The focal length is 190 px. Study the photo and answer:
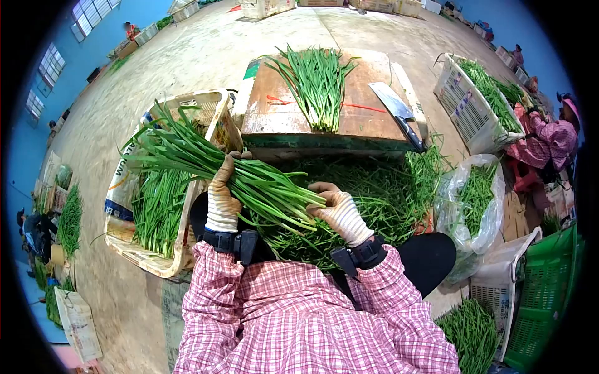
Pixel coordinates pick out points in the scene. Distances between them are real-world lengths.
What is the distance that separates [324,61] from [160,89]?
1.588 metres

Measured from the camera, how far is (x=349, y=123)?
1.599ft

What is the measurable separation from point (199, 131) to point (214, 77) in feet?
2.471

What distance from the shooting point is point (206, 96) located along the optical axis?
634 millimetres

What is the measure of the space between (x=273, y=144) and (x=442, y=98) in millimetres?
1284

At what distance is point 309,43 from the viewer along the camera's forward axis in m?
1.312

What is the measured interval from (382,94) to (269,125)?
14.90 inches

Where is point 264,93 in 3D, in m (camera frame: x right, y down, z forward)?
(-0.105, -0.308, 0.536)

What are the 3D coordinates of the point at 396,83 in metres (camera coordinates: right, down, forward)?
(0.360, -0.398, 0.558)

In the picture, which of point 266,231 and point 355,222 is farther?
point 266,231

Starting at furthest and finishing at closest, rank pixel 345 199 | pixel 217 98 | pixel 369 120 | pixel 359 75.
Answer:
pixel 217 98 > pixel 359 75 > pixel 369 120 > pixel 345 199

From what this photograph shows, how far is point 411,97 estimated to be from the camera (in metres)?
0.551

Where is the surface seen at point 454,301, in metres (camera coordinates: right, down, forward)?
(0.798, 0.561, 0.607)

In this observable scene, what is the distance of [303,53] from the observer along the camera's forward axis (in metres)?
0.617

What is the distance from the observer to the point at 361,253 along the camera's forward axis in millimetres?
330

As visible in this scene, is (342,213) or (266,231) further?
(266,231)

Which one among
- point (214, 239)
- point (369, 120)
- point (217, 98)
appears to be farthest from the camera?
point (217, 98)

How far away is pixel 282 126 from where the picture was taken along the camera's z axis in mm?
491

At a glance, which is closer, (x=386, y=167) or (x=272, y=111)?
(x=272, y=111)

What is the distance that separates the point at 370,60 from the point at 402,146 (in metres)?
0.376

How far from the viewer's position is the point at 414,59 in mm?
1231

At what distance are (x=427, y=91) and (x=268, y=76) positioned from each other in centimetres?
125.8

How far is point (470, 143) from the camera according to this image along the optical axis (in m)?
0.841
